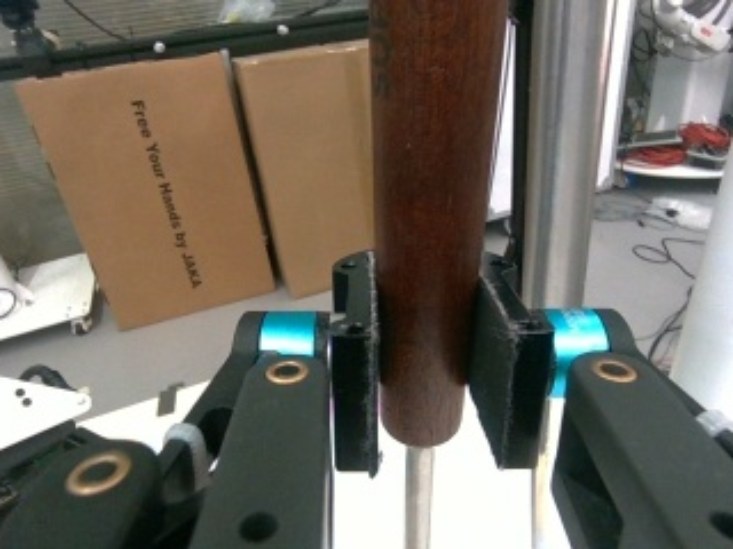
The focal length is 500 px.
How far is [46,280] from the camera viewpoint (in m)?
2.313

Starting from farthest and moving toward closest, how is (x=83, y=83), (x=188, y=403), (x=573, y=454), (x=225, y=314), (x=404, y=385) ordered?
(x=225, y=314) > (x=83, y=83) > (x=188, y=403) > (x=404, y=385) > (x=573, y=454)

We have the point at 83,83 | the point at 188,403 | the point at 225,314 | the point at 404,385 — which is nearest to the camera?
the point at 404,385

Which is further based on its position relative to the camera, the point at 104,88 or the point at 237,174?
the point at 237,174

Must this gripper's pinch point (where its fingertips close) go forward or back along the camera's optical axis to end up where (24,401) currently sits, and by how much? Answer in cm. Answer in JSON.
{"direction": "forward", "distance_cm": 14.7}

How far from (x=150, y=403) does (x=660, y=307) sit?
5.701 feet

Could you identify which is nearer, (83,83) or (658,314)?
(83,83)

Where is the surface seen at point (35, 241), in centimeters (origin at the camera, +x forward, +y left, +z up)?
(248.9, 165.8, 16.7)

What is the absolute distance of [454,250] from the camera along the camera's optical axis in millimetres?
86

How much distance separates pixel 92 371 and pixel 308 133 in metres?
1.143

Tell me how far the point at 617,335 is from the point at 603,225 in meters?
2.526

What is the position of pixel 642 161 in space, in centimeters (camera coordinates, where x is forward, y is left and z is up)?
(261.6, -146.4, 60.2)

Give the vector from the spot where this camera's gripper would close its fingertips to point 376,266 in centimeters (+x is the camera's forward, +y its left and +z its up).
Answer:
(-1.9, 0.8, 0.8)

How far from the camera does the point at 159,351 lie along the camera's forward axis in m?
1.821

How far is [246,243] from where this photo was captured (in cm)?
198.6

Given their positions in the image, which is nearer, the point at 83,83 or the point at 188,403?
the point at 188,403

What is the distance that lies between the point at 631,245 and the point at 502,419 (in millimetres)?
2360

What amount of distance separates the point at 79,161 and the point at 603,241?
2113mm

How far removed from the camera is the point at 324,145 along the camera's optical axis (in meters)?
1.835

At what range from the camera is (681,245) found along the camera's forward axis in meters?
2.096

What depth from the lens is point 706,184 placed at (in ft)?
8.425

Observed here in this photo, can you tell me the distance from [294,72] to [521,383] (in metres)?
1.786

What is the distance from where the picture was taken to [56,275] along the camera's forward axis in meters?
2.348

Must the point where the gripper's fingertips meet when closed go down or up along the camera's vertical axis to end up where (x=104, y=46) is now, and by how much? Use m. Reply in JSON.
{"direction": "up", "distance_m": 0.448}

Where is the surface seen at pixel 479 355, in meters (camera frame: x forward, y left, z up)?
(0.093, -0.021, -0.015)

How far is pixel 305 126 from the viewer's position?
5.865ft

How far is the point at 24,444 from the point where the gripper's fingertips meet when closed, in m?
0.257
